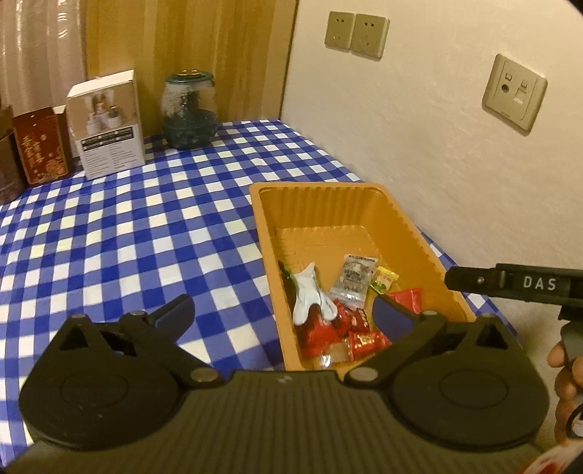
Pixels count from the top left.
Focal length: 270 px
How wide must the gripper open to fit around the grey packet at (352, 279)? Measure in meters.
~0.038 m
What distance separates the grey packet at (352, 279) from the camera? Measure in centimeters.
~31.2 cm
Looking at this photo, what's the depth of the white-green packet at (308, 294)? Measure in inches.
~10.2 in
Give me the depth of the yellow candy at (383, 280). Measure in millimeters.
~333 mm
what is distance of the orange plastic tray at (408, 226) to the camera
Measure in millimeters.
~344 mm
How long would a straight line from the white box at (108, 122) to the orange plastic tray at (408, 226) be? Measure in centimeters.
~53.2 cm
